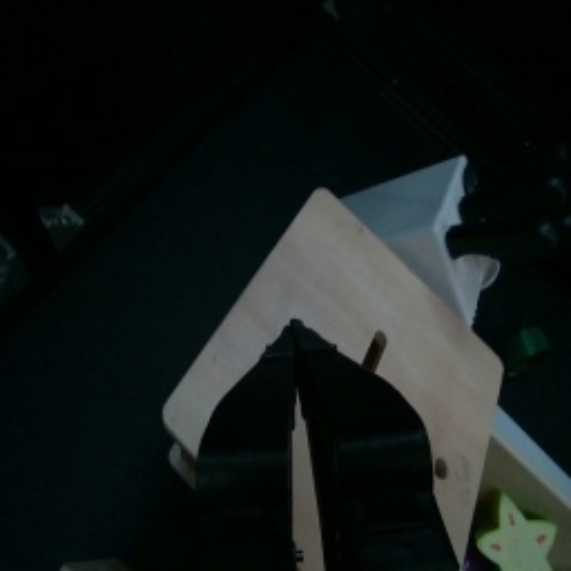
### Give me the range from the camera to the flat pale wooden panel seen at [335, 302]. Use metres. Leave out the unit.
0.219

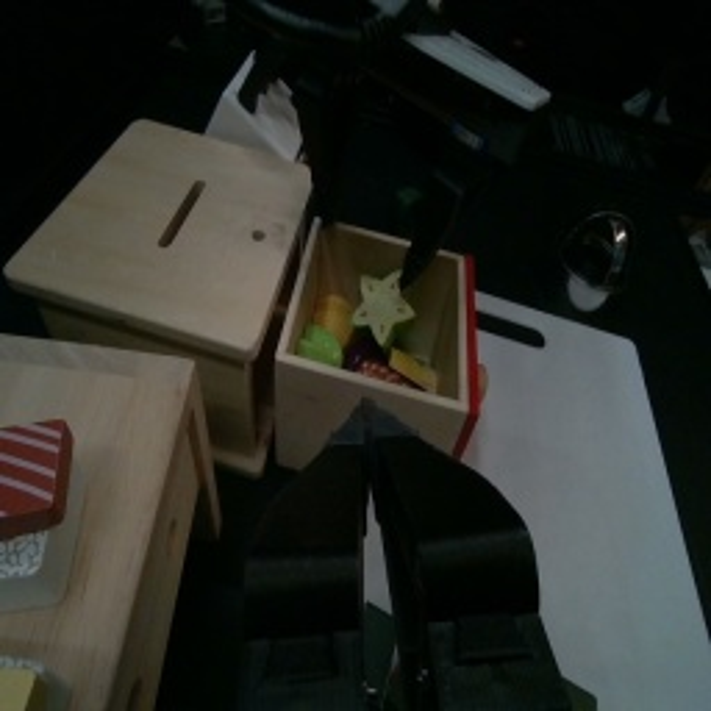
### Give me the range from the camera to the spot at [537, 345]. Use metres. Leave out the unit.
0.424

